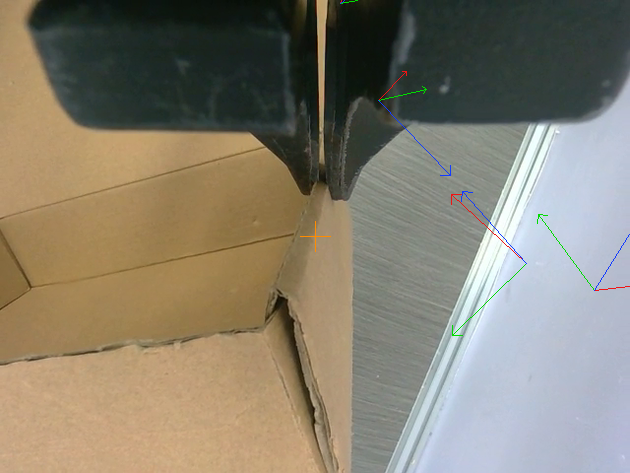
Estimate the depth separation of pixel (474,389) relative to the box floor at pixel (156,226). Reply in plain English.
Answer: My estimate is 0.181 m.
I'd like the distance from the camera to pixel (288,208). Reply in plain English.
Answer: About 0.248 m from the camera.
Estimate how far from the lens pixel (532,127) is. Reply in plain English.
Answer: The camera is 0.417 m from pixel (532,127).
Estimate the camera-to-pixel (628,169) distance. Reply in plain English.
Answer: About 0.374 m from the camera.
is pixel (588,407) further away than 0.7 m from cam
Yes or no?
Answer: No
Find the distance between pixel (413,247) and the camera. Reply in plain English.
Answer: Close to 0.399 m.
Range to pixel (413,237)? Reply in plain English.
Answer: I'd estimate 0.397 m.
